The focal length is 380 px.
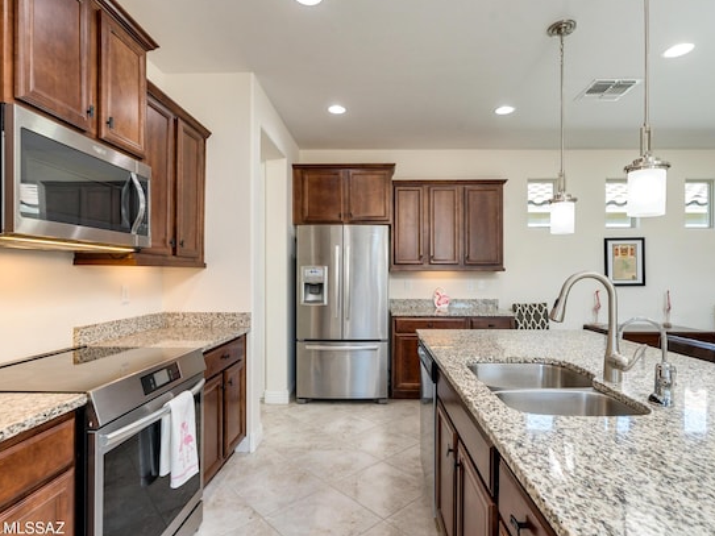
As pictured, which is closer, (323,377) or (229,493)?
(229,493)

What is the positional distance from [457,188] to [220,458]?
3453 millimetres

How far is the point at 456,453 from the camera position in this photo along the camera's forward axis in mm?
1461

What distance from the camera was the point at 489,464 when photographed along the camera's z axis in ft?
3.45

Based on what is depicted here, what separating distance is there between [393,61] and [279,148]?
143cm

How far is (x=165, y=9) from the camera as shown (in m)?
2.24

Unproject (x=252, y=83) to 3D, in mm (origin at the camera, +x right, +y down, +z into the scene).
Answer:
(-788, -1387, 2925)

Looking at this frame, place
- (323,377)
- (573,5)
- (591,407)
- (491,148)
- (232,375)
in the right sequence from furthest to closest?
(491,148), (323,377), (232,375), (573,5), (591,407)

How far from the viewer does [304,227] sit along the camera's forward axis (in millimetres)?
3930

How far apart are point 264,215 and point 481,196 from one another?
7.88ft

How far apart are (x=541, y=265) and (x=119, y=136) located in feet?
14.4

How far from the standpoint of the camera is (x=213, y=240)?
2.94 m

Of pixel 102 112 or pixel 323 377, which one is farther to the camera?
pixel 323 377

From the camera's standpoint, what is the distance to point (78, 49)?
5.33 ft

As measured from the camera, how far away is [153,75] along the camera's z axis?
9.40 ft

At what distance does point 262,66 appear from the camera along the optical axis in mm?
2812

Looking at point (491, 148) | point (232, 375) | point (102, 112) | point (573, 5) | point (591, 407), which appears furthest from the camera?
point (491, 148)

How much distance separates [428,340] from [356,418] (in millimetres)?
1677

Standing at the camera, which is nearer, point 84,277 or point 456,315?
point 84,277

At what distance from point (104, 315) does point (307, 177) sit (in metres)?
2.38

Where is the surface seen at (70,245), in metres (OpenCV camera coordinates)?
(-1.27, -0.10, 1.75)

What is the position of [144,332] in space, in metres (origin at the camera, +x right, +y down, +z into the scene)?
(-1.45, 0.44, 2.66)

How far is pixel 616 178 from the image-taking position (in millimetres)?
4561
